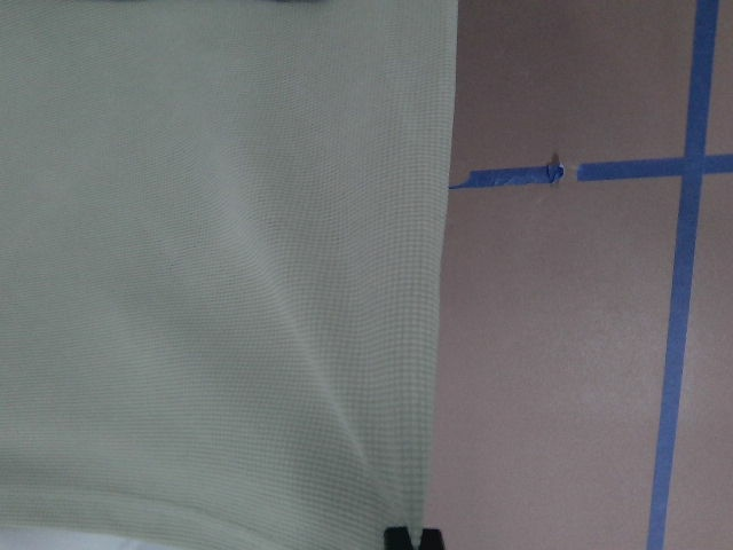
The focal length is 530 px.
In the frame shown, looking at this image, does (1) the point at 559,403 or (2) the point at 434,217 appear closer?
(2) the point at 434,217

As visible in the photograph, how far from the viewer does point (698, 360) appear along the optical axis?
0.314 metres

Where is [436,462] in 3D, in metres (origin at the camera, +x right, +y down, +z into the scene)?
(0.050, 0.136, 0.382)

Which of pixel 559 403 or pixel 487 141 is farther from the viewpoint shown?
pixel 559 403

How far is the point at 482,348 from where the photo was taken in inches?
13.58

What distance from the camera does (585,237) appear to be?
30.8 centimetres

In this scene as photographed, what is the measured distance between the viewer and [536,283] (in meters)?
0.323

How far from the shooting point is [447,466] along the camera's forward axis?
1.246ft

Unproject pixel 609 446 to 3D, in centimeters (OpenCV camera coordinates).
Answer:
(15.8, 11.3, 34.6)

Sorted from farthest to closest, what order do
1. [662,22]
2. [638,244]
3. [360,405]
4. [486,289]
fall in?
[486,289]
[638,244]
[662,22]
[360,405]

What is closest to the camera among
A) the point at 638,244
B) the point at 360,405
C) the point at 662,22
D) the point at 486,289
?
the point at 360,405

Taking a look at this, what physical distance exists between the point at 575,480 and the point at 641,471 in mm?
42

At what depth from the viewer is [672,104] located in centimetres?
27.6

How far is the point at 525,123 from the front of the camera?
29.6 centimetres

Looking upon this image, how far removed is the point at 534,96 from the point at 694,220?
0.111 metres

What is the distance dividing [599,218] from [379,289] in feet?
0.584

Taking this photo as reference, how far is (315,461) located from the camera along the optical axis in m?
0.183

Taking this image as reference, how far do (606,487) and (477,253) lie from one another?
18.4cm

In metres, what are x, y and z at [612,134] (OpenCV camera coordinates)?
(0.132, -0.075, 0.287)

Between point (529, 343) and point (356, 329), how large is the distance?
0.184 meters

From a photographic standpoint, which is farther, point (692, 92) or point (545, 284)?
point (545, 284)

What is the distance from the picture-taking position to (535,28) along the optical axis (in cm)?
28.1

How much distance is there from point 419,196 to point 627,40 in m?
0.172
